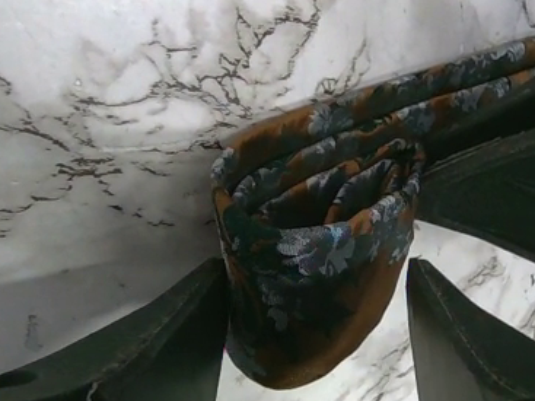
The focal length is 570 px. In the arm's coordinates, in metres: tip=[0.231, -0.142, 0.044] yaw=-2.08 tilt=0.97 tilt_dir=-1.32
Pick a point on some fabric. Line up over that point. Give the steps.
Fabric: pixel (318, 184)
Going straight down, the gripper lands at: (318, 271)
Gap right in the picture ≈ 0.021 m
Gap up in the picture ≈ 0.016 m
Picture right, in the arm's axes = (cos(yaw), sin(yaw)) = (cos(-2.08), sin(-2.08)) = (-0.487, -0.873)
Picture up, in the arm's axes = (-sin(yaw), cos(yaw)) = (0.873, -0.487)
Move = gap right * picture right + gap up * picture up = 0.021 * (-0.487, -0.873) + 0.016 * (0.873, -0.487) = (0.004, -0.026) m
New position = tip + move = (0.231, -0.142) + (0.004, -0.026) = (0.235, -0.168) m
Distance to move = sqrt(0.004^2 + (-0.026)^2) = 0.026 m
Already lined up (within 0.02 m)? 0.026 >= 0.02, so no
